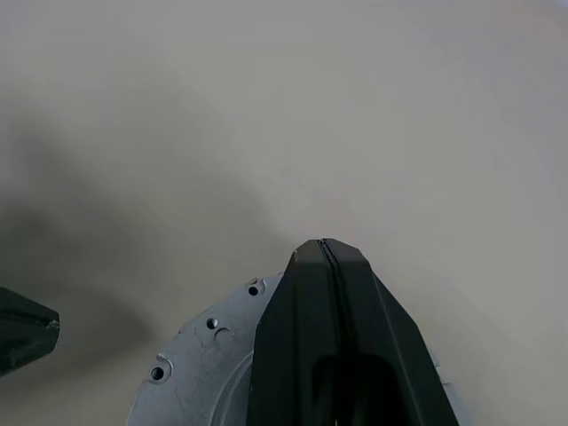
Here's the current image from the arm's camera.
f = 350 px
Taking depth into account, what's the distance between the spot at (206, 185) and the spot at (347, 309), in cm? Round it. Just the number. 11
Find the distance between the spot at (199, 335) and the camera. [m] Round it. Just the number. 0.09
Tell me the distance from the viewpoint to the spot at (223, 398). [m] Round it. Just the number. 0.08
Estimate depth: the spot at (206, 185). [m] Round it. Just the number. 0.16
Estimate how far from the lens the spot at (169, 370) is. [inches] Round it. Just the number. 3
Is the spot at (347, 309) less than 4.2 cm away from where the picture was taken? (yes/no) no
